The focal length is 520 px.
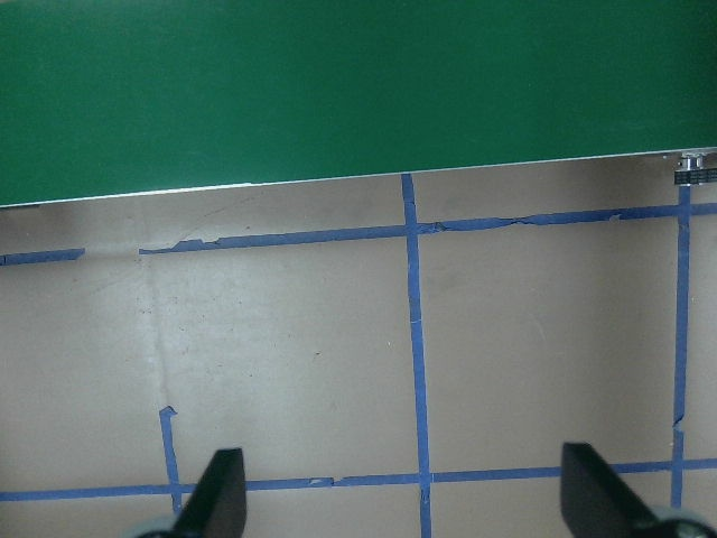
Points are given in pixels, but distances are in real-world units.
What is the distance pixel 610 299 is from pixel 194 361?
1.273 feet

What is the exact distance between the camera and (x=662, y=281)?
1.522 ft

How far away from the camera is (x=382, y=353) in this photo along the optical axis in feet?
1.584

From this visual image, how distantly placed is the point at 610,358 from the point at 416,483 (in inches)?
8.57

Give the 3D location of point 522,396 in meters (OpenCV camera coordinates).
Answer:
(0.149, 0.120, 0.484)

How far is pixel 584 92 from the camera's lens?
0.377 m

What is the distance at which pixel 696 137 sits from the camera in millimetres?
378

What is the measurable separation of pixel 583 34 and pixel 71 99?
38.0 centimetres

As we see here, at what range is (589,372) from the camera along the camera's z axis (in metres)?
0.479

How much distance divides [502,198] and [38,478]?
20.72 inches

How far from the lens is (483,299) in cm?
47.2

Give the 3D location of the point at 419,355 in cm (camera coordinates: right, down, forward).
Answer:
(5.3, 8.1, 48.2)

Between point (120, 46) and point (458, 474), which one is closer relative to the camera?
point (120, 46)

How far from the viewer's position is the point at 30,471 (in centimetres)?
51.4

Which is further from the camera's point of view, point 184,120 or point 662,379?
point 662,379

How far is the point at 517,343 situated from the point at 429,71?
0.829 ft

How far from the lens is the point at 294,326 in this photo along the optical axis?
482mm

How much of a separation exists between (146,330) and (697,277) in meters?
0.506

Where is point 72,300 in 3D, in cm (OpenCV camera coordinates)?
(-27.3, 3.1, 48.6)

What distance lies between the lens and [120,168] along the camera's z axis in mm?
394

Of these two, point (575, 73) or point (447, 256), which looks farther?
point (447, 256)
